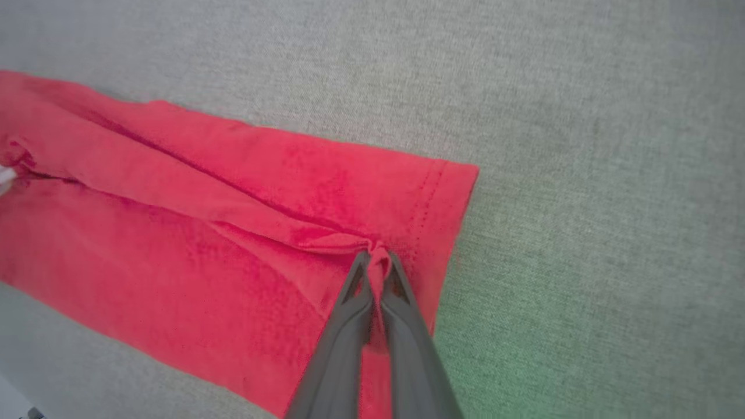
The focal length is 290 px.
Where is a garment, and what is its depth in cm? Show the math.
Position in the image: (174, 233)
Opposite edges: (186, 371), (238, 122)
Size in pixels = √((238 − 186)² + (371 − 122)²) = 254 px
Actual size ≈ 12.7 cm
Distance = focal length × actual size / size in pixels = 290 × 12.7 / 254 = 14.5 cm
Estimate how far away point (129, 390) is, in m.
0.159
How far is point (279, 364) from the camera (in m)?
0.125
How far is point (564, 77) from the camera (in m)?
0.130
